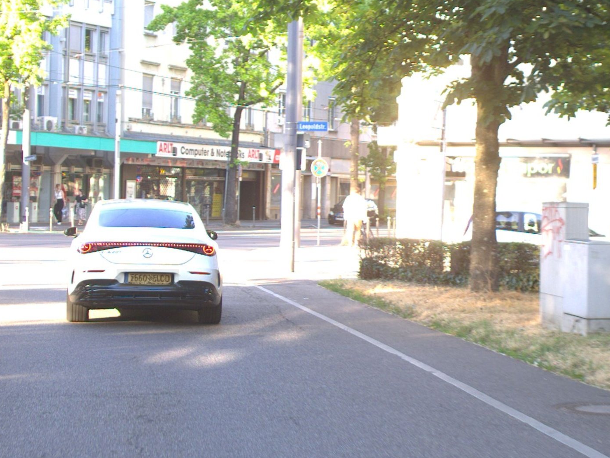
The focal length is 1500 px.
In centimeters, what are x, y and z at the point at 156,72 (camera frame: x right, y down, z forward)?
(-731, -768, 7401)

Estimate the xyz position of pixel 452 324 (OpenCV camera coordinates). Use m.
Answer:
(1.75, 1.12, 17.78)

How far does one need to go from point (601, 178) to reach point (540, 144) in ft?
6.60

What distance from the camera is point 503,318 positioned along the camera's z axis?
56.7 feet

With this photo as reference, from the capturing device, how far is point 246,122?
73.6 metres

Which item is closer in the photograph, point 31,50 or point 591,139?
point 591,139

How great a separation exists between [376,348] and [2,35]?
2020 inches

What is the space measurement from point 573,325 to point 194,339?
4.01 metres

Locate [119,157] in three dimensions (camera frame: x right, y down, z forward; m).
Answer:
(-8.91, -3.41, 72.11)

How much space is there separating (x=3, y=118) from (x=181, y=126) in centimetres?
1398

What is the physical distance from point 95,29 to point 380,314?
52.6m

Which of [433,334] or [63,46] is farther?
[63,46]

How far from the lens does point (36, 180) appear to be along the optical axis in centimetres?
6625

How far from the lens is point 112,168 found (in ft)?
233

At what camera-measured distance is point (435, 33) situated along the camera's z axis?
21626 mm

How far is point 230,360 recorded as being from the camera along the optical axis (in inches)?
541

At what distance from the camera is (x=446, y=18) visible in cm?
2180

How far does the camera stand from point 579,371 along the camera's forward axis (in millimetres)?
12980

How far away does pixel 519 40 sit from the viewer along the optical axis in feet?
62.9

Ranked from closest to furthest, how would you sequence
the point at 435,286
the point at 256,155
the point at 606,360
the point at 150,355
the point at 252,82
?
the point at 606,360
the point at 150,355
the point at 435,286
the point at 252,82
the point at 256,155

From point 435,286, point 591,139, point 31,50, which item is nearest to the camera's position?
point 435,286

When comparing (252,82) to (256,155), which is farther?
(256,155)

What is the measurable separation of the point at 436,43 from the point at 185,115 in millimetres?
55687
